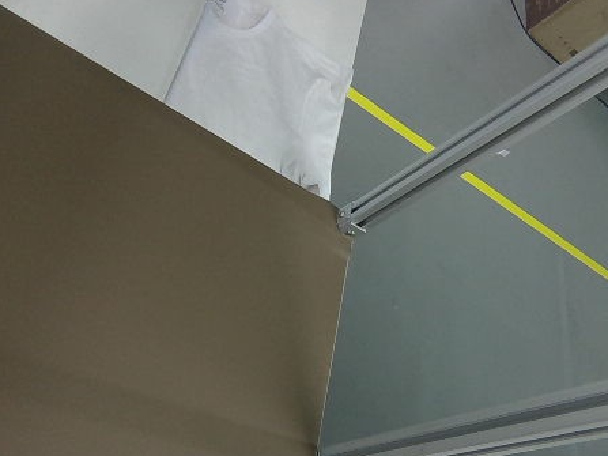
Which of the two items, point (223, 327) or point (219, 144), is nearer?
point (223, 327)

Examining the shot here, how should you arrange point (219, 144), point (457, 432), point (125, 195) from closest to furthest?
point (457, 432)
point (125, 195)
point (219, 144)

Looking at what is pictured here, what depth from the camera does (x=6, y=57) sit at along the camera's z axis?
577mm

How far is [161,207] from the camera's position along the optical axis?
60.7cm

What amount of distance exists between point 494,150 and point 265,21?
0.411 meters

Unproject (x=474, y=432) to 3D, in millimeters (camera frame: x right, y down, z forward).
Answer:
(124, 149, 446)

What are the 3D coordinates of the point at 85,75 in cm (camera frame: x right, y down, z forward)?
(-20.7, -14.4, 61.8)

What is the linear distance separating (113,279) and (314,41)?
0.514m

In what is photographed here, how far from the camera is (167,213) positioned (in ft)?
1.996

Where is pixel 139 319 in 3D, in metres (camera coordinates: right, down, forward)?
(-0.142, 0.079, 0.550)

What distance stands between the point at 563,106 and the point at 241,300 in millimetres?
343

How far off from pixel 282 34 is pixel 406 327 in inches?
32.72

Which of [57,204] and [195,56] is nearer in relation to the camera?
[57,204]

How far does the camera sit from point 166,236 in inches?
23.53

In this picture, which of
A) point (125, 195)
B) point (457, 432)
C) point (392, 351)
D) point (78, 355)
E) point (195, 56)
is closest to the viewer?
point (457, 432)

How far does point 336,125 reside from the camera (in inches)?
34.08

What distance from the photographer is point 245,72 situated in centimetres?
81.1

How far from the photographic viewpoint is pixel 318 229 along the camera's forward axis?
718 millimetres

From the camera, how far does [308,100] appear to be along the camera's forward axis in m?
0.854

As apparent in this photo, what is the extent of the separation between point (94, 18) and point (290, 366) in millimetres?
429

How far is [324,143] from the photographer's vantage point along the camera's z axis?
2.740 ft

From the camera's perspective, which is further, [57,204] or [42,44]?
[42,44]

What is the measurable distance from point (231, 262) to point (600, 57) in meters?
0.376
